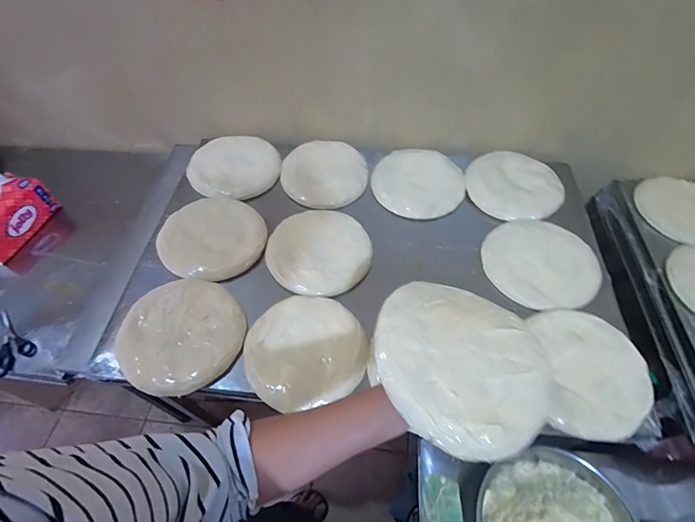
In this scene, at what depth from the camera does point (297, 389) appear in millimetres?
585

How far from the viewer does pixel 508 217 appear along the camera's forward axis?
31.41 inches

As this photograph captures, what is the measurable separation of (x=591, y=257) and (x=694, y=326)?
8.93 inches

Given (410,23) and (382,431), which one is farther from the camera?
(410,23)

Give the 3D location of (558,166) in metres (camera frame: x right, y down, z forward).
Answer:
(0.498, -0.224, 0.884)

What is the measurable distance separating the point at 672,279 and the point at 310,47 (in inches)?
35.59

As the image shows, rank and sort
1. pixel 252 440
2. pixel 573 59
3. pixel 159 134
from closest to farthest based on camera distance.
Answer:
1. pixel 252 440
2. pixel 573 59
3. pixel 159 134

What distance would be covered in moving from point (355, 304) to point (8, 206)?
0.82m

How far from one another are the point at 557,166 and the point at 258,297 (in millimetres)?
780

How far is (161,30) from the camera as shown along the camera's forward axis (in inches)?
31.79

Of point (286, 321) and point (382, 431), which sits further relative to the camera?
point (286, 321)

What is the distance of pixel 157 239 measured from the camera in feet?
2.53

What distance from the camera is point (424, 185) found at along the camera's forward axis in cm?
84.0

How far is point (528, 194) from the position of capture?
2.669 feet

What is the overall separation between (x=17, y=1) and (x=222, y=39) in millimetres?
352

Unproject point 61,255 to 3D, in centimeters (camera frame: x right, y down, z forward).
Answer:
(-68.4, -1.4, 89.7)

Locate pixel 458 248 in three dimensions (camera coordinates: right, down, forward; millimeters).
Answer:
(226, -25, 763)

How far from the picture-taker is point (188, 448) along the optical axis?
1.099 feet

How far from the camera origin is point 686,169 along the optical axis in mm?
910

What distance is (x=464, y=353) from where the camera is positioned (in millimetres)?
414

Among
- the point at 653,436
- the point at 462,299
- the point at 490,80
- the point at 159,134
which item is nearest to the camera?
the point at 462,299

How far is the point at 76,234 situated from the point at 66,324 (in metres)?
0.31

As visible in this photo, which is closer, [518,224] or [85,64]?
[518,224]
